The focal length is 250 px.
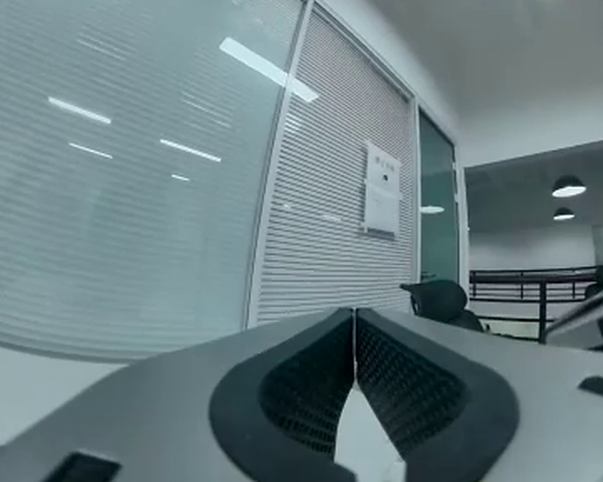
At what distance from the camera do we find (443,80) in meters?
2.014

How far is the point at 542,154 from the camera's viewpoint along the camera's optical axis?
5.264 ft

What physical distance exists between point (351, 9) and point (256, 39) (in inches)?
34.70

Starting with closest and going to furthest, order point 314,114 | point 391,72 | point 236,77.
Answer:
point 236,77 → point 314,114 → point 391,72

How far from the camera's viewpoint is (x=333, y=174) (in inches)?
42.18

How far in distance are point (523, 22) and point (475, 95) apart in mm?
988

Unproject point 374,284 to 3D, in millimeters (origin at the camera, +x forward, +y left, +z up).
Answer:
(1253, -364, -228)

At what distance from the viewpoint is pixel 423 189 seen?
1.657m

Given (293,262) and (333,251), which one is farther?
(333,251)

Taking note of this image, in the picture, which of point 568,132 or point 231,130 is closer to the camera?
point 231,130

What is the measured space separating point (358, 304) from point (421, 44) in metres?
2.394

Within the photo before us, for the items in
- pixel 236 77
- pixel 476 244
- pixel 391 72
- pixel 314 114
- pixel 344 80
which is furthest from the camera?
pixel 476 244

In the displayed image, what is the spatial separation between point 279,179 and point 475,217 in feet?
17.297

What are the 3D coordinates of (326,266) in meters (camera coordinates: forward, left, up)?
(1.051, -0.101, -0.105)

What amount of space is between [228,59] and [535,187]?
524.5cm

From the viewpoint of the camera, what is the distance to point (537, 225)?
382.4 centimetres

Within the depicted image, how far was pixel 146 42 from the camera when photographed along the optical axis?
0.584m

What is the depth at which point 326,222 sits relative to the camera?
105.2 centimetres

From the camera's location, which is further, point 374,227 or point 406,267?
point 406,267

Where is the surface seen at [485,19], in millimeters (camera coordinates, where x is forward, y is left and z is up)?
(1470, -1775, 2196)

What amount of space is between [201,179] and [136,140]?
0.704 feet

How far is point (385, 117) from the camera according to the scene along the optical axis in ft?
4.376

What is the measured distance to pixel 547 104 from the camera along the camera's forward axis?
1.489 m
